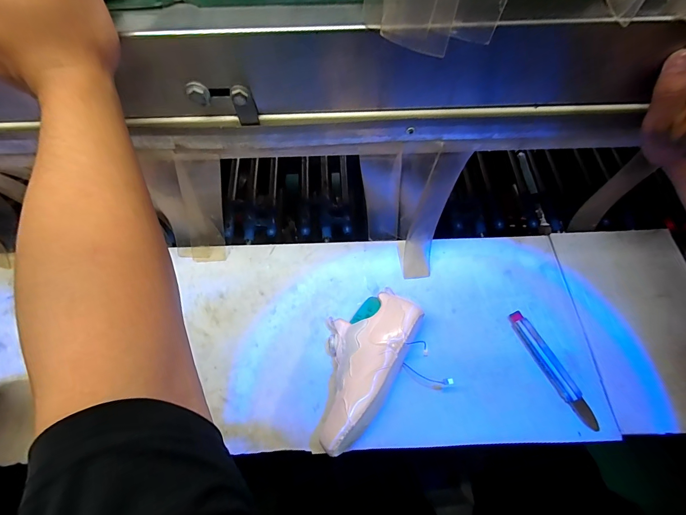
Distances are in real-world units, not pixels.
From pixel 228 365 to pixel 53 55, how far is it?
0.374 m

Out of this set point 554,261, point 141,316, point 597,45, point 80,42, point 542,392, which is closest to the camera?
point 141,316

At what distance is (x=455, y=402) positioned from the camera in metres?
0.443

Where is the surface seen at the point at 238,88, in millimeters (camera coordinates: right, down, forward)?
(-93, -151, 297)

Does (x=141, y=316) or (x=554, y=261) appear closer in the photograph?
(x=141, y=316)

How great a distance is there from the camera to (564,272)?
52.5 centimetres

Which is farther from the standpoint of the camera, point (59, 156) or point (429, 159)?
point (429, 159)

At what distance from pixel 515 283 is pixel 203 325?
1.557ft

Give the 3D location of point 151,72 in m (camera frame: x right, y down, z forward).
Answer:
(-0.305, -0.295, 0.528)

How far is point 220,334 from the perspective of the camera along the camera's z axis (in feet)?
1.578

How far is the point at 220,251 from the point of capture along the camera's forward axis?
53.7 centimetres

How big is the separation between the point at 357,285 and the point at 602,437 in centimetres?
37.1

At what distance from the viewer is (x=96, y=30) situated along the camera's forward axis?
0.237 meters

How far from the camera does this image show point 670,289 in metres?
0.516

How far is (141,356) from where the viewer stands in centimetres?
17.2

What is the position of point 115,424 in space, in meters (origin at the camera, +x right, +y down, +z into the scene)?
(-0.104, 0.076, 0.152)

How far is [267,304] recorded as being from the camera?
1.638 ft

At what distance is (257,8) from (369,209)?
29.3 cm

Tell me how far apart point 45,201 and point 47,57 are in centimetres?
11.0

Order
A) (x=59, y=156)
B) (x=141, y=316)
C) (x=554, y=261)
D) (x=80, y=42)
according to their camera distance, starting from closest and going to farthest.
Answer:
1. (x=141, y=316)
2. (x=59, y=156)
3. (x=80, y=42)
4. (x=554, y=261)

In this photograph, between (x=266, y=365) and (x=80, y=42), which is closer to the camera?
(x=80, y=42)

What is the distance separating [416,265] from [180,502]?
0.416 metres

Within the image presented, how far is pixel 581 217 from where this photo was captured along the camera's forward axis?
0.517 meters
